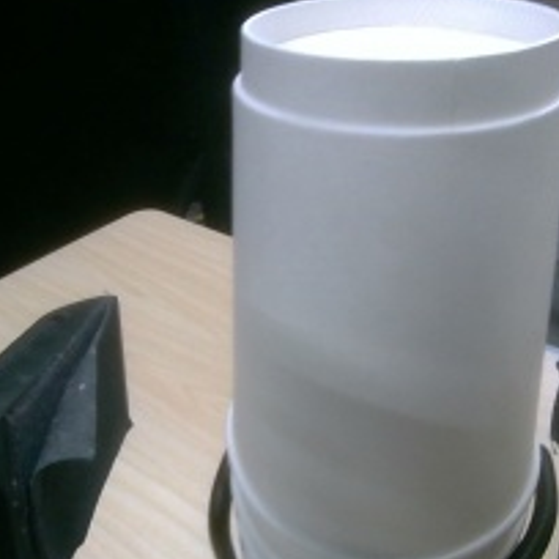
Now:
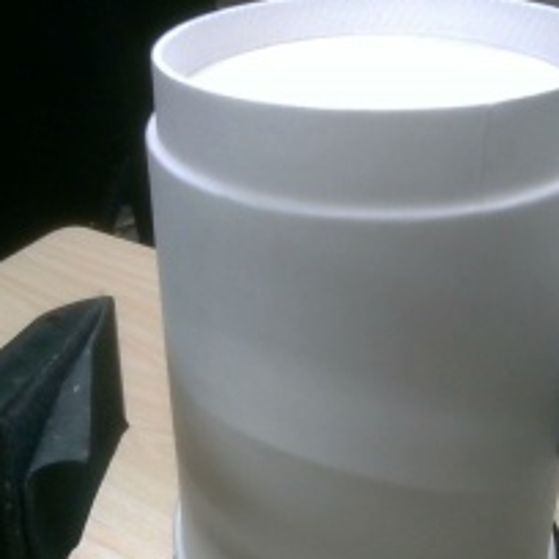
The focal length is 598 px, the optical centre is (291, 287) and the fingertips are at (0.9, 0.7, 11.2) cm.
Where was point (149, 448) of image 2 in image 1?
[203, 405]
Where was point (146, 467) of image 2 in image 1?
[200, 421]
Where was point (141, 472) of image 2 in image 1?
[195, 425]
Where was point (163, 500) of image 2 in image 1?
[212, 449]
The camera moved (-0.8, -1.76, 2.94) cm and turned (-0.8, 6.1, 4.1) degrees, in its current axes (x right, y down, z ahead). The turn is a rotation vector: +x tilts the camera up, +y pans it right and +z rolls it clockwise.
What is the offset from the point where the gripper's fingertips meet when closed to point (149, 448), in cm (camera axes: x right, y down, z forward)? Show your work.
Same point in image 1: (203, 405)
Lens distortion: small
With the camera's turn undone = (203, 405) rotated by (0.8, -6.1, -4.1) degrees = (146, 407)
Parallax in y = 407 - 448 = -41 px
Pixels from centre = 407 - 287 = 120 px
Depth = (focal length * move down - pixels from centre * move ahead) / parallax = (598 * (-1.76) - 120 * 2.94) / (-41) = (-1052.48 - 352.8) / (-41) = -1405.28 / (-41) = 34.3 cm
Right of the camera = (x - centre x) * depth / focal length = (149 - 291) * 34.3 / 598 = -8.1 cm
Down from the camera = (y - centre y) * depth / focal length = (448 - 287) * 34.3 / 598 = 9.2 cm
Offset = (right, down, depth) - fingertips = (-8.1, 9.2, 34.3) - (0.9, 0.7, 11.2) = (-9.0, 8.5, 23.1) cm
Between the fingers? no
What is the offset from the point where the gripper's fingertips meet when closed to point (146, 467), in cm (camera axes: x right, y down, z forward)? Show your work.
Same point in image 1: (200, 421)
Lens distortion: small
With the camera's turn undone = (200, 421) rotated by (0.8, -6.1, -4.1) degrees = (144, 424)
Parallax in y = 424 - 467 = -43 px
Pixels from centre = 424 - 287 = 137 px
Depth = (focal length * move down - pixels from centre * move ahead) / parallax = (598 * (-1.76) - 137 * 2.94) / (-43) = (-1052.48 - 402.78) / (-43) = -1455.26 / (-43) = 33.8 cm
Right of the camera = (x - centre x) * depth / focal length = (146 - 291) * 33.8 / 598 = -8.2 cm
Down from the camera = (y - centre y) * depth / focal length = (467 - 287) * 33.8 / 598 = 10.2 cm
Offset = (right, down, depth) - fingertips = (-8.2, 10.2, 33.8) - (0.9, 0.7, 11.2) = (-9.1, 9.5, 22.6) cm
Between the fingers? no
